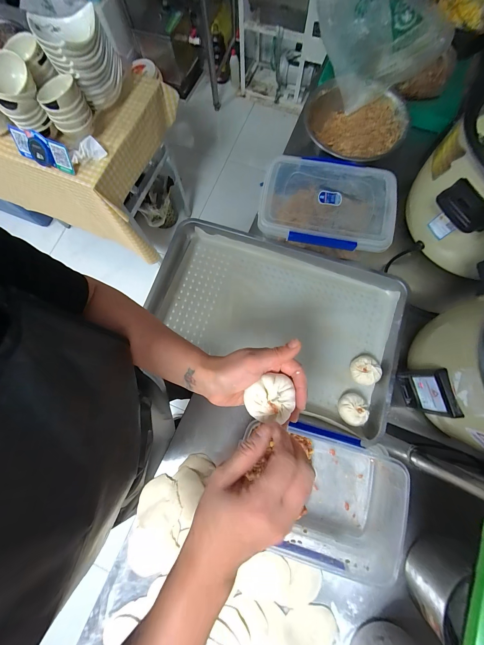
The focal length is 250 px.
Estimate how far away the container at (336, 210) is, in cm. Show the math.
Edges: (261, 195), (396, 214)
Actual span ~ 33.2 cm
Span in the image = sqrt((396 - 261)**2 + (214 - 195)**2) = 136 px
Distance = focal length * actual span / span in the image = 250 * 33.2 / 136 = 61.0 cm
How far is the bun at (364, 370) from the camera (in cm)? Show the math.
Edges: (350, 370), (382, 370)
Actual span ~ 7.3 cm
Span in the image = 382 - 350 = 32 px
Distance = focal length * actual span / span in the image = 250 * 7.3 / 32 = 57.0 cm
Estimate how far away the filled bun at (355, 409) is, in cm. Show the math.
Edges: (353, 392), (353, 426)
Actual span ~ 7.6 cm
Span in the image = 426 - 392 = 34 px
Distance = focal length * actual span / span in the image = 250 * 7.6 / 34 = 55.9 cm
